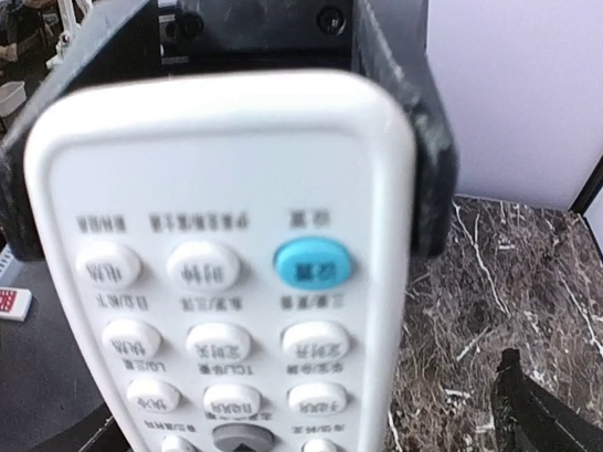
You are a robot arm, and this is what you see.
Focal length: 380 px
Vertical direction from the gripper axis to the remote control at [224, 217] in wrist view: up
the remote control at [224, 217] left or right of hand: left
